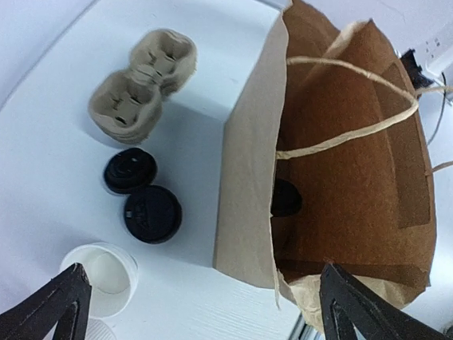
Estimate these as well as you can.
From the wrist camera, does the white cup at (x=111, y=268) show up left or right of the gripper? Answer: left
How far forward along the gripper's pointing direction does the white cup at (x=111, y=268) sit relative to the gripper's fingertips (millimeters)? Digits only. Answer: 177
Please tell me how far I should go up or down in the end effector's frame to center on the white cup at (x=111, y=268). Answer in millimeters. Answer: down 226
